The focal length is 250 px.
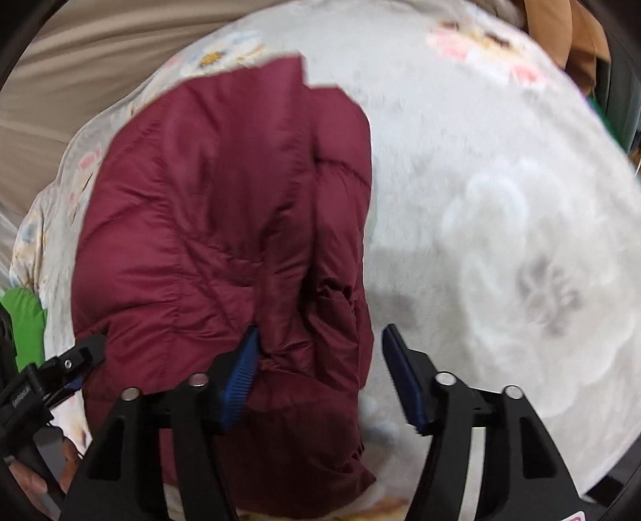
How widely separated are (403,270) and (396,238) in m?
0.032

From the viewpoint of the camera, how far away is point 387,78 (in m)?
0.260

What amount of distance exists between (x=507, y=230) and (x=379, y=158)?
5.79 inches

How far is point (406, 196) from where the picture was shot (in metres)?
0.221

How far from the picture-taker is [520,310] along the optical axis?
0.144m

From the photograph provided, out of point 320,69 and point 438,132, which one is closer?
point 438,132

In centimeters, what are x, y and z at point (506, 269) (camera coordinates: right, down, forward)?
(14.5, 0.0, 15.6)

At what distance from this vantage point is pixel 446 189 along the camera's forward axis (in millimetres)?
208

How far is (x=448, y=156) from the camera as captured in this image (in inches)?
8.28

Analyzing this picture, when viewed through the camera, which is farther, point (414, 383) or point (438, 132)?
point (438, 132)

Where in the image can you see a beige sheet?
(100,52)

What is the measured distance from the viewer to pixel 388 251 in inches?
8.27

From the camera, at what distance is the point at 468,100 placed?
0.710 ft

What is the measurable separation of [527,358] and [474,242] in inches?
4.19

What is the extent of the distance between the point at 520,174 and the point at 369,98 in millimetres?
204

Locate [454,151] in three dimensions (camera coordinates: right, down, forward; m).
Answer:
(0.135, -0.122, 0.207)

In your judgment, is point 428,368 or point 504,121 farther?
point 504,121

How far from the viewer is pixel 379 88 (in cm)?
25.8
